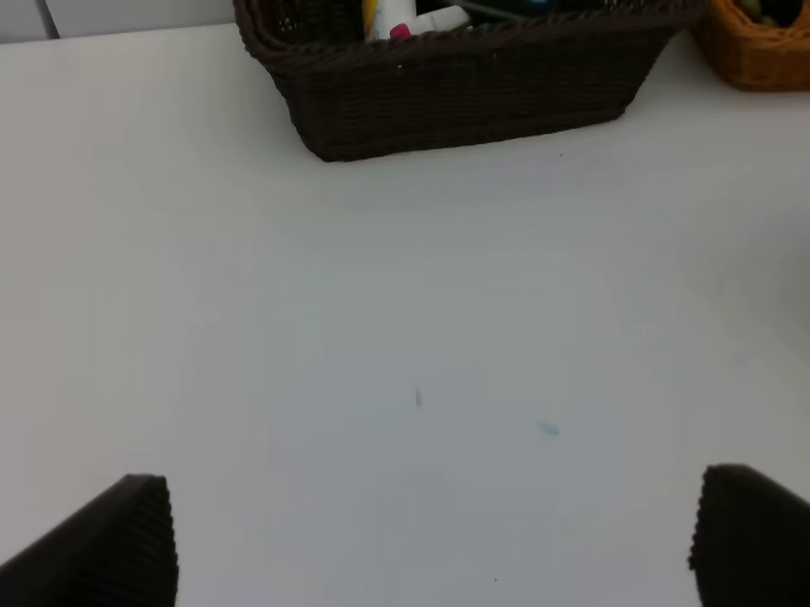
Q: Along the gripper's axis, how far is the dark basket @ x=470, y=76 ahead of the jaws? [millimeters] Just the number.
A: 411
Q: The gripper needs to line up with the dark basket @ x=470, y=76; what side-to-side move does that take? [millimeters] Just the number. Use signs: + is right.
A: 36
